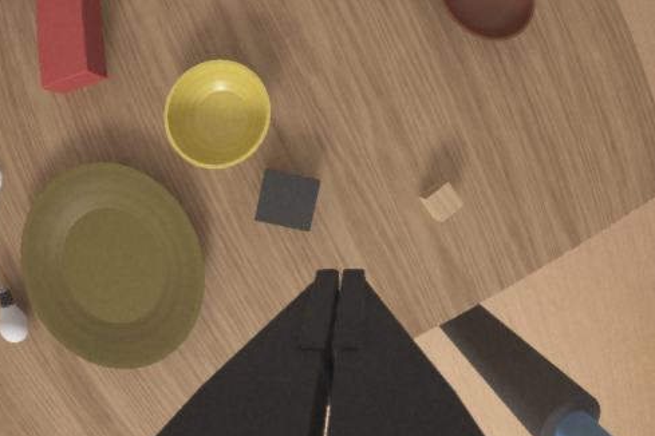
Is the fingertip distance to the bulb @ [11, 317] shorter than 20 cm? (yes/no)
no
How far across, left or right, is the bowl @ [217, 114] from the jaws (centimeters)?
left 13.1
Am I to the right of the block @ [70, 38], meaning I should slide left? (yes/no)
yes
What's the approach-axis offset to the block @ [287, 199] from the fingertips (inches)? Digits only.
9.9
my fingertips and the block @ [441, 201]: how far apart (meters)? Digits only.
0.289
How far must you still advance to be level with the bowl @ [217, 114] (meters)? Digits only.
0.277
